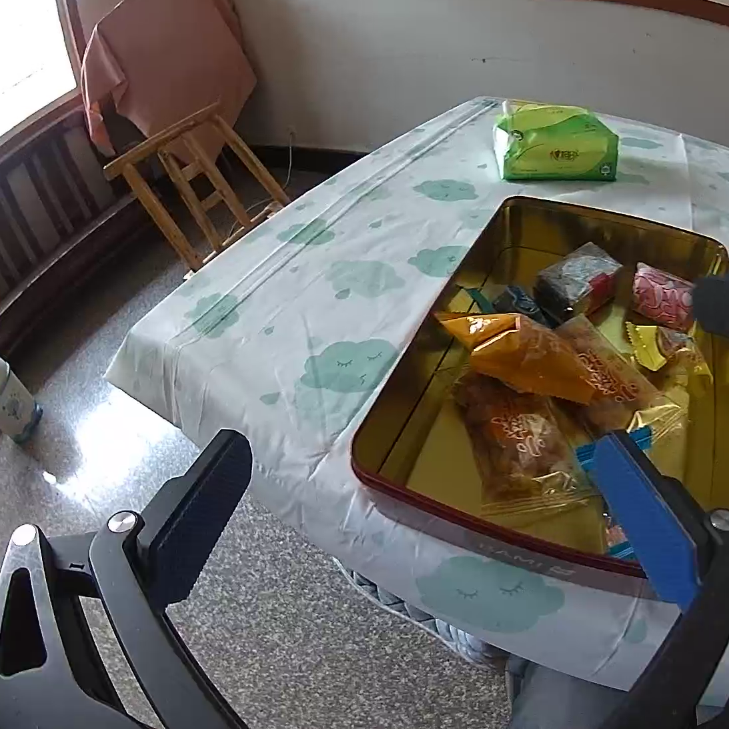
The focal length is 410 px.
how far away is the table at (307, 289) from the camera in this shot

The camera is 327 millimeters from the table.

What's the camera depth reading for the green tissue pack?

Close to 398 millimeters.

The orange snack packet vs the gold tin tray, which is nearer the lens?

The orange snack packet.

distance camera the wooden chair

Depth: 884 millimeters.

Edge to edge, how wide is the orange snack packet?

Around 35 millimeters, I'd say.

